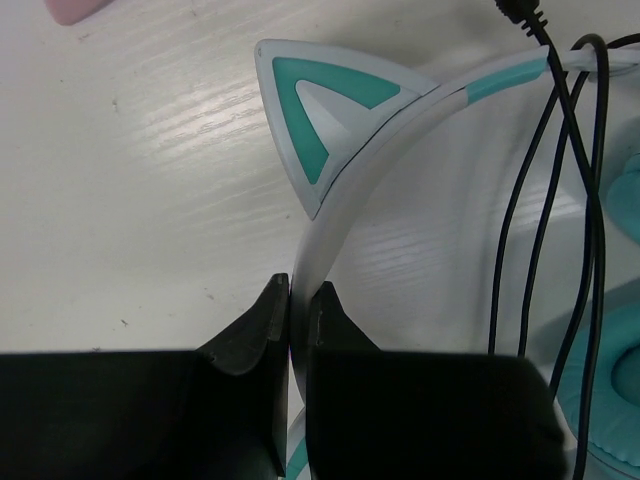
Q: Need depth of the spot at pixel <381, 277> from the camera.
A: 191 mm
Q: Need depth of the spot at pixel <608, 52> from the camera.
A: 121 mm
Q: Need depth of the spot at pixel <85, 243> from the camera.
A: 190 mm
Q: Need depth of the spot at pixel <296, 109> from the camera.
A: 114 mm
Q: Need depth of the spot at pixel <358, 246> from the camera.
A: 185 mm
